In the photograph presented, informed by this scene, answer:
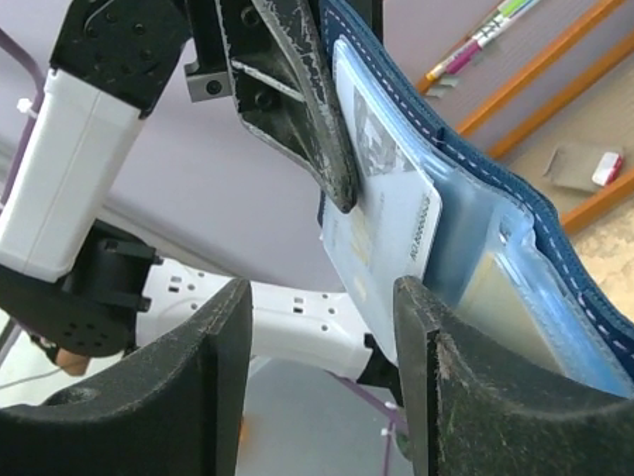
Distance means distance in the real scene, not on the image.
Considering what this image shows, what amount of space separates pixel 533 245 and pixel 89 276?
0.39 meters

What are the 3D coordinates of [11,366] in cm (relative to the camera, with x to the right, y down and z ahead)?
(-66.0, 27.9, 120.3)

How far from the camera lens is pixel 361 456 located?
643 mm

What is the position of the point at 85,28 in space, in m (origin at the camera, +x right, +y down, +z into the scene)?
(-0.120, -0.108, 0.283)

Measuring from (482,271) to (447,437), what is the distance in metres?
0.05

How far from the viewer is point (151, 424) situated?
6.5 centimetres

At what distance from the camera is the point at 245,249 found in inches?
32.49

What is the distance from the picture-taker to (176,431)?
74mm

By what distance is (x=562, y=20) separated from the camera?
0.52m

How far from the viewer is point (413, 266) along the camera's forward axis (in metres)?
0.14

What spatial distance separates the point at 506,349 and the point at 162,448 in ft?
0.19

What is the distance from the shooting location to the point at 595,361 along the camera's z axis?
100mm

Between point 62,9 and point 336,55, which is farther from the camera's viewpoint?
point 62,9

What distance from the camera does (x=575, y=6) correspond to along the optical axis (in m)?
0.51

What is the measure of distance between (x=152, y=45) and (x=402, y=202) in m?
0.21

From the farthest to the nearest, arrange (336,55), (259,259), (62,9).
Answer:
(259,259), (62,9), (336,55)

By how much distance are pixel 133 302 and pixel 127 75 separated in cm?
19.4

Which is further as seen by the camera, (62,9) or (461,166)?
(62,9)

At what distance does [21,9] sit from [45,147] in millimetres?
342

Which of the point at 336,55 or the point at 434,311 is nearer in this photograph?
the point at 434,311

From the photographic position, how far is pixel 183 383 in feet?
0.27

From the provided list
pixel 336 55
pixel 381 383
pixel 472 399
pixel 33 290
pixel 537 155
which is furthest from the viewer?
pixel 537 155

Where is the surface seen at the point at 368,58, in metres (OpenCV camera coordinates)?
(0.013, -0.044, 0.134)
